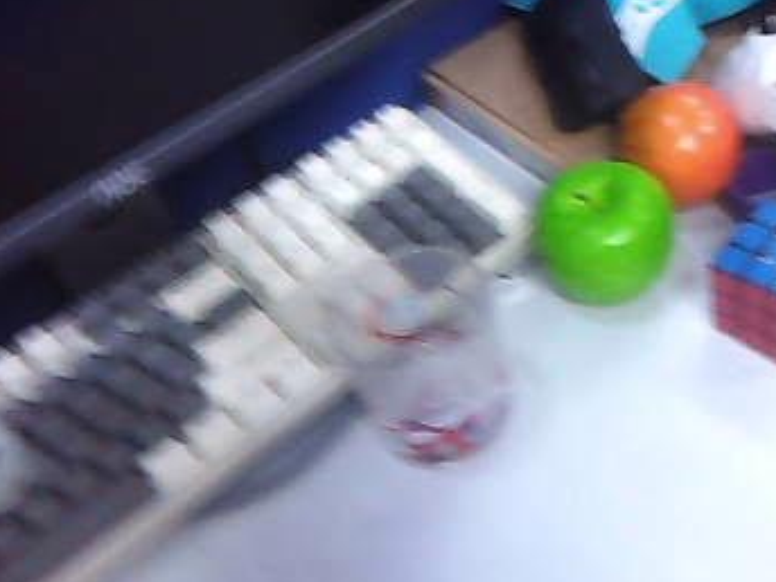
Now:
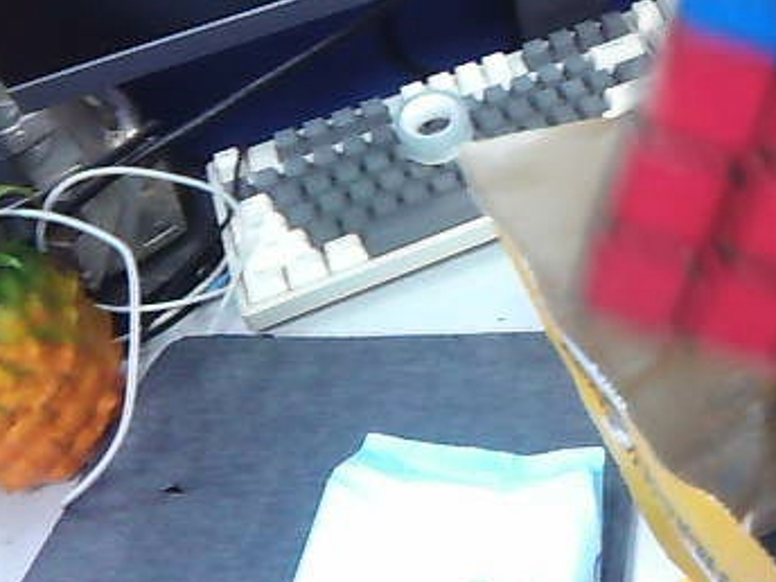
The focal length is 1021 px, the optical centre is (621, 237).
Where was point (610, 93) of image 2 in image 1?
[202, 348]
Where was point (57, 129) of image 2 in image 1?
out of view
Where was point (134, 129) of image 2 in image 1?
out of view
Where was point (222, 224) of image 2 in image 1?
out of view
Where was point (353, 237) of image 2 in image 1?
out of view
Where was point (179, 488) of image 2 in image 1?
out of view
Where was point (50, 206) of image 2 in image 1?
out of view
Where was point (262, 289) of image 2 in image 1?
out of view
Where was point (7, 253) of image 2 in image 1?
out of view
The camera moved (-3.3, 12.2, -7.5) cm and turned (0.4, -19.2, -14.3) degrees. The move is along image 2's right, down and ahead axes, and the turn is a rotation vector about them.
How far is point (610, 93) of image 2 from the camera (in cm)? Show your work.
In image 1: (202, 348)
Lens distortion: small
Corrected for the turn = (202, 348) rotated by (-0.4, 19.2, 14.3) degrees = (548, 288)
Shift in y = 288 − 93 = 195 px
Pixels from centre = 288 − 237 = 51 px
Depth = (focal length × move down − pixels from centre × move ahead) ÷ shift = (1021 × 12.2 − 51 × (-7.5)) ÷ 195 = (12456.2 − (-382.5)) ÷ 195 = 12838.7 ÷ 195 = 65.8 cm
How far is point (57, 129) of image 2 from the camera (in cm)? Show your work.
In image 1: out of view, so can't triangulate
Estimated depth ≈ 56.3 cm
